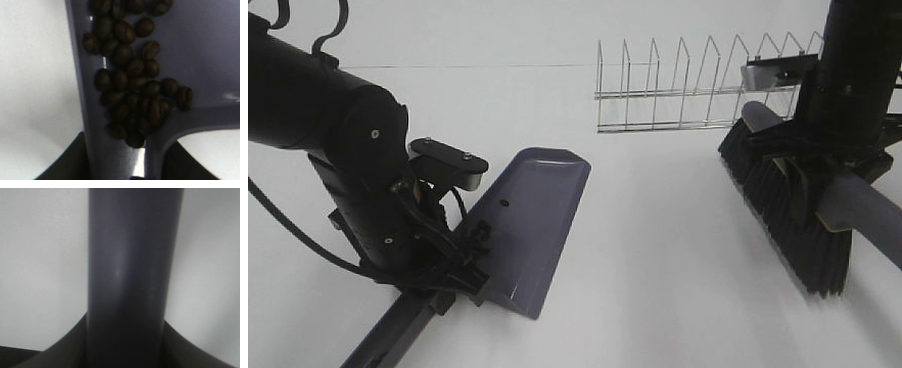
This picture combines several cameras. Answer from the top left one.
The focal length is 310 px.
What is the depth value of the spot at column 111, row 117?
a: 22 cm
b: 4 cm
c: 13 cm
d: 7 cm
c
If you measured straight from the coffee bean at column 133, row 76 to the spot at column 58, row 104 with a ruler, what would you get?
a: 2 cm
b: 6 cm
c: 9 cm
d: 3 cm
d
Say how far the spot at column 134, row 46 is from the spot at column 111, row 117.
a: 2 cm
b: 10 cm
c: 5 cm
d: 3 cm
d
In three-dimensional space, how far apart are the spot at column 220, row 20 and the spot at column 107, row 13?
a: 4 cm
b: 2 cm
a
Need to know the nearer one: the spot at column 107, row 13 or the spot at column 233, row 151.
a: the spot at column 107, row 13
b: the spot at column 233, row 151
a
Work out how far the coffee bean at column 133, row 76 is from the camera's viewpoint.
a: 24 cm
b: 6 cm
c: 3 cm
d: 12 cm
d
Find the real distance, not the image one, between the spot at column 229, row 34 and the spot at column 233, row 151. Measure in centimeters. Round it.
5 cm
